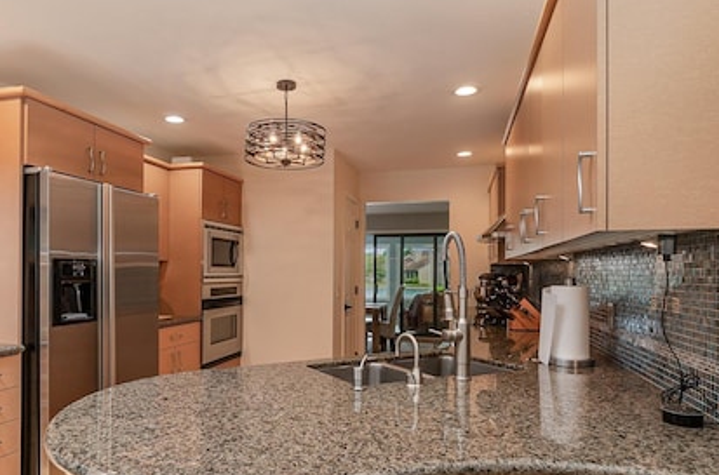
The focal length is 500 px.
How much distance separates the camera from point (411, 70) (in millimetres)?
3035

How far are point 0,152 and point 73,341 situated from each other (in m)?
1.04

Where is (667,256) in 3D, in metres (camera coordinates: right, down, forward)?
(0.89, 0.06, 1.54)

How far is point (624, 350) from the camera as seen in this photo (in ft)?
6.57

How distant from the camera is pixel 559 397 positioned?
4.87 ft

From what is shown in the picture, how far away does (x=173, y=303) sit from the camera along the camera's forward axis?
4078 millimetres

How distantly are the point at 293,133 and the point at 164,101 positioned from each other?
3.94 ft

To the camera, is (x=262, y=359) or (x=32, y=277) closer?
(x=32, y=277)

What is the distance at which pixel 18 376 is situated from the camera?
7.62ft

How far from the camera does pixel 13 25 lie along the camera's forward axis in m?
2.33

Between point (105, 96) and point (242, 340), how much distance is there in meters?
2.53

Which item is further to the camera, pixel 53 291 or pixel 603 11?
pixel 53 291

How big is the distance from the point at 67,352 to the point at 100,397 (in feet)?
4.42

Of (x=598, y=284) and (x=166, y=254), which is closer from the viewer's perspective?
(x=598, y=284)

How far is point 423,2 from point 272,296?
10.5 ft

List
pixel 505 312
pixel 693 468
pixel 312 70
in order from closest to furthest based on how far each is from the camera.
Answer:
1. pixel 693 468
2. pixel 312 70
3. pixel 505 312

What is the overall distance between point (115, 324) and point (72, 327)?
28 centimetres

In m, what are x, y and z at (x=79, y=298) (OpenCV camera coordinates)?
(-1.53, 0.33, 2.59)

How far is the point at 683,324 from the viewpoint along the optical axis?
60.1 inches

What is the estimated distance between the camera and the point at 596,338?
240 cm

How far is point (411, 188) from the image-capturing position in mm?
5850

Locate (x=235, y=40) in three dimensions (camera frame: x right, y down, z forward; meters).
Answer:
(-0.64, -1.00, 2.58)

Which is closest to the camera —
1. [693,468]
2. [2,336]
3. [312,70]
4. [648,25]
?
[693,468]
